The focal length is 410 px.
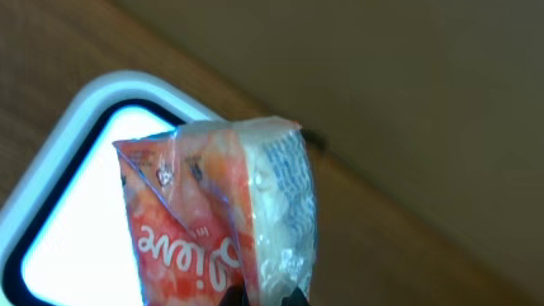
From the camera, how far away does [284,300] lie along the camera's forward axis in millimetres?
83

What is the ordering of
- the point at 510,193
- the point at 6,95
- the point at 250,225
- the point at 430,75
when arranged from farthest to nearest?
the point at 510,193 → the point at 430,75 → the point at 6,95 → the point at 250,225

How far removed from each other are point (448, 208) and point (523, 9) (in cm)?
20.3

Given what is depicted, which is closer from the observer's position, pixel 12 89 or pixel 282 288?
pixel 282 288

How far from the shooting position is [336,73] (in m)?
0.258

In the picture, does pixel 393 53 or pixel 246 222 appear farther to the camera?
pixel 393 53

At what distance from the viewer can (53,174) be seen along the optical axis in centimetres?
13.9

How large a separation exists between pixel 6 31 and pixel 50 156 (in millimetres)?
122

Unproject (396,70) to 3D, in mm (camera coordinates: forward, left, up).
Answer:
(242, -73, 48)

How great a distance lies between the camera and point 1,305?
0.132 metres

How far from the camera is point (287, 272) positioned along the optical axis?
90 mm

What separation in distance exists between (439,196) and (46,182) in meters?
0.296

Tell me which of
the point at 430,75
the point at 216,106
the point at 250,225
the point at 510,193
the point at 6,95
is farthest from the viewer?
the point at 510,193

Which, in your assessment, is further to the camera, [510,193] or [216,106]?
[510,193]

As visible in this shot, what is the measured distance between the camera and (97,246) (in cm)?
14.5

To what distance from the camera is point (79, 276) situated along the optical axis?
0.467 feet

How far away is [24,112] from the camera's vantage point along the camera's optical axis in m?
0.211

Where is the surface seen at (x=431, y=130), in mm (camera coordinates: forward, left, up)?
(276, -106, 15)

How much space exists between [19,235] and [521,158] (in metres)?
0.286

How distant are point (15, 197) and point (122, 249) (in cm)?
4.0

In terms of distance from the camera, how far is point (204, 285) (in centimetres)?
9.7

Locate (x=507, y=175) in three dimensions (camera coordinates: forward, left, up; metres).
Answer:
(0.292, -0.167, -0.016)
